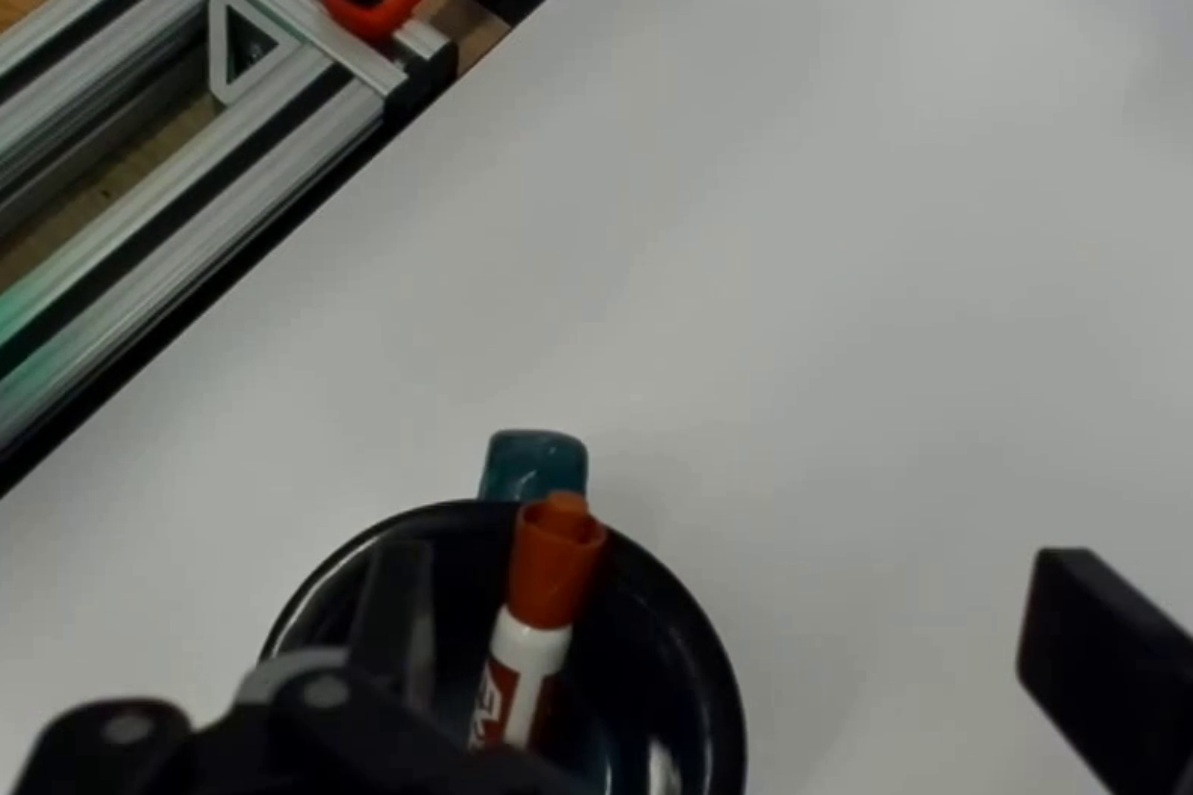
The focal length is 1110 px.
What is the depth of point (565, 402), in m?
0.359
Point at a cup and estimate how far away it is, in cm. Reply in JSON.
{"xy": [652, 651], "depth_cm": 24.0}
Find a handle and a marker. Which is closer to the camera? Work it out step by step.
Handle: at (532, 466), depth ≈ 26.2 cm
Marker: at (532, 628), depth ≈ 23.0 cm
Compare the depths: 23.0 < 26.2
Answer: marker
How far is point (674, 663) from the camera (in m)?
0.237
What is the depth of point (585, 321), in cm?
37.1
